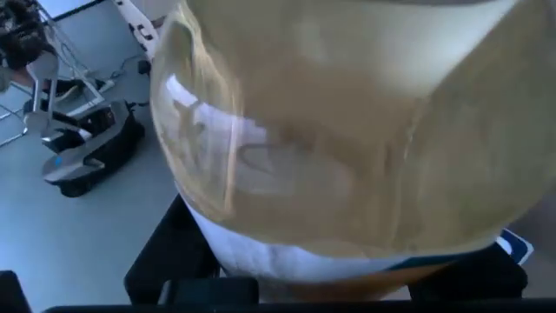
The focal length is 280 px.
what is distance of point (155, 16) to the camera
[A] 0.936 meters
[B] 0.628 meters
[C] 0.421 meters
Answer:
B
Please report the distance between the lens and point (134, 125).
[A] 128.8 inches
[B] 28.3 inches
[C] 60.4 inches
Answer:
C
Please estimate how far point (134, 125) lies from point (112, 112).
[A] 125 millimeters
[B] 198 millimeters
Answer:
A
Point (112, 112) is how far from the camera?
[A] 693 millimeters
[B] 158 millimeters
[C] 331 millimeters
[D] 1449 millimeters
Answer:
D
